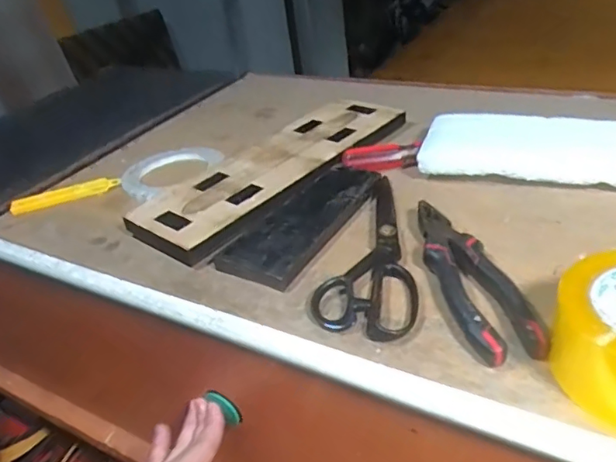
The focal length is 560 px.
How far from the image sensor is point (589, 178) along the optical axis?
1.811ft

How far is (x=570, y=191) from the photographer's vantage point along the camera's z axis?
55.1 cm

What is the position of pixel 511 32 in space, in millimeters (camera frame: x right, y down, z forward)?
(804, -785, 2225)

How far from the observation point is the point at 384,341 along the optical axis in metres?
0.419

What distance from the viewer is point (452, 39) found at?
214.4cm

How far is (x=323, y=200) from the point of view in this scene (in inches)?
22.75

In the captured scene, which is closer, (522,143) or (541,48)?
(522,143)

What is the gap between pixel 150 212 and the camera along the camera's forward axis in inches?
22.76

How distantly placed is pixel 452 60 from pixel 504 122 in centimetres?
148.0

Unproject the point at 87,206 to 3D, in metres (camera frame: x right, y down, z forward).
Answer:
(-0.266, -0.029, 0.680)

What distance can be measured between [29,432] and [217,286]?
0.533m

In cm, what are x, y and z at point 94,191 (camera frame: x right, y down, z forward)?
(-26.4, -4.9, 69.7)

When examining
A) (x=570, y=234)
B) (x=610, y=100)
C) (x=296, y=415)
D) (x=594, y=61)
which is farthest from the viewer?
(x=594, y=61)

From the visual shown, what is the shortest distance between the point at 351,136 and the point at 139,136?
34.3cm

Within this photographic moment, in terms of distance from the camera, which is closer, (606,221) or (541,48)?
(606,221)

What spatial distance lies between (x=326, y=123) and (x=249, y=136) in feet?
0.391

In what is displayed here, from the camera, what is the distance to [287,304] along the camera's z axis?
475 mm

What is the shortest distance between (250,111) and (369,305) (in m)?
0.521

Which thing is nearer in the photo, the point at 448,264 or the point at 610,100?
the point at 448,264

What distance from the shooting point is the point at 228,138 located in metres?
0.782

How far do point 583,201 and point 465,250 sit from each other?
158mm

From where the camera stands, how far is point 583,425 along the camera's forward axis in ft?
1.120

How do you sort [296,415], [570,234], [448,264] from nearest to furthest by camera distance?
[448,264] < [570,234] < [296,415]
